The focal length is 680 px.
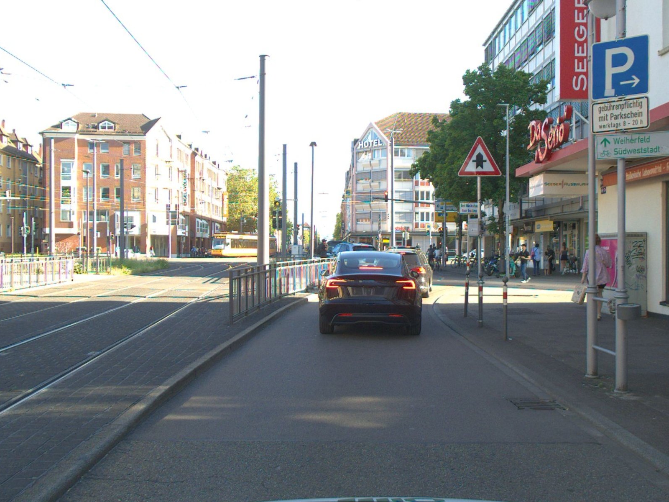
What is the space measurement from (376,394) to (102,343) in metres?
4.93

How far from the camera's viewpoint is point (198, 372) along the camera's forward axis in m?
8.01

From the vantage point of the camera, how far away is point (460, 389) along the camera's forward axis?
7.35m

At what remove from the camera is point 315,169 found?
22.3 meters

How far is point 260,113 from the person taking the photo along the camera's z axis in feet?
62.3

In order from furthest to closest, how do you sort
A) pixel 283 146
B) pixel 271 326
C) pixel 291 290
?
1. pixel 283 146
2. pixel 291 290
3. pixel 271 326

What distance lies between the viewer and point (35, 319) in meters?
13.3

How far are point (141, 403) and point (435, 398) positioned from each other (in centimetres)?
289

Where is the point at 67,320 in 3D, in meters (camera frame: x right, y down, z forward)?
(-5.13, 1.28, 13.18)

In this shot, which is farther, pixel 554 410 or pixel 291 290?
pixel 291 290

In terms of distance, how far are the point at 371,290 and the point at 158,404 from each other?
17.9 ft

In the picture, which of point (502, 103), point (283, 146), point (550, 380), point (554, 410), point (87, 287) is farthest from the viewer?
point (502, 103)

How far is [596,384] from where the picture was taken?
24.4 ft

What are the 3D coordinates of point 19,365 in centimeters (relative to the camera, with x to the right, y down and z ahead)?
(-379, 132, 827)

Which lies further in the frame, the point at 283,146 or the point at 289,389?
the point at 283,146

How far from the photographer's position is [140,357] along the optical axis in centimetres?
891

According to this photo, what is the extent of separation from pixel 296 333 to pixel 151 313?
4.06m

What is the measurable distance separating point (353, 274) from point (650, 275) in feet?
22.7

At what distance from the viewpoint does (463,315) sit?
15004 mm

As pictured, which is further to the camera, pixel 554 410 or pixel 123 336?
pixel 123 336

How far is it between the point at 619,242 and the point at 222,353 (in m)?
9.43

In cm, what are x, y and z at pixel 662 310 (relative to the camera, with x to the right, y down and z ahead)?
(671, 115, 1363)

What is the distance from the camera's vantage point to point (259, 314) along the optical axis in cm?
1411
